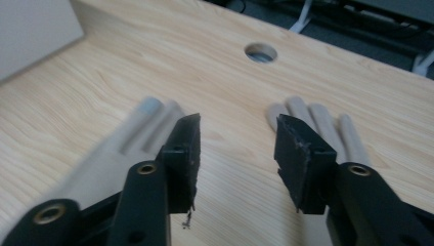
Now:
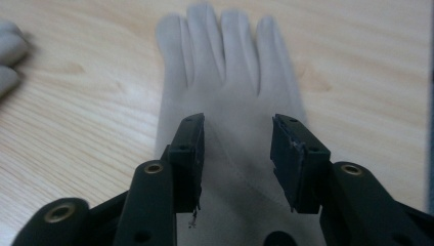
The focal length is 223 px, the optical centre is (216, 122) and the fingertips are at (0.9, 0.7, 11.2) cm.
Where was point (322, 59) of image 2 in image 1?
[380, 145]
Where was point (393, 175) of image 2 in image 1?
out of view
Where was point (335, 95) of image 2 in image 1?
[392, 172]
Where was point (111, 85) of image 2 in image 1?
[243, 150]
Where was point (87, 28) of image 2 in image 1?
[216, 105]
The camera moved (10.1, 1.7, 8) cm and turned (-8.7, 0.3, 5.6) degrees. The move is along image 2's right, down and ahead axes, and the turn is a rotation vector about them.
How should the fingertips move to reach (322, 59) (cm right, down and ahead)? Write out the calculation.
In image 1: (380, 145)
Lens distortion: small
Without the rotation = (380, 145) rotated by (8.7, -0.3, -5.6) degrees = (378, 95)
Parallax in x = 378 − 322 = 56 px
Pixels from centre = 378 − 216 = 162 px
Depth = (focal length × move right − pixels from centre × move ahead) / parallax = (223 × 10.1 − 162 × 8) / 56 = (2252.3 − 1296) / 56 = 956.3 / 56 = 17.1 cm
Right of the camera = (x − centre x) × depth / focal length = (322 − 216) × 17.1 / 223 = 8.1 cm
Down from the camera = (y − centre y) × depth / focal length = (59 − 122) × 17.1 / 223 = -4.8 cm
From the fingertips = (right, down, depth) − fingertips = (8.1, -4.8, 17.1) − (0.9, 0.7, 11.2) = (7.2, -5.5, 5.9) cm
Between the fingers? no
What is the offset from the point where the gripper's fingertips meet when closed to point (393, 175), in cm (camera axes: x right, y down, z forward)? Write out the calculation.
In image 1: out of view, so can't triangulate
Depth ≈ 12.3 cm
Right of the camera ≈ 9.9 cm
Down from the camera ≈ 3.0 cm
From the fingertips = (right, down, depth) − fingertips = (9.9, 3.0, 12.3) − (0.9, 0.7, 11.2) = (9.0, 2.3, 1.1) cm
Between the fingers? no
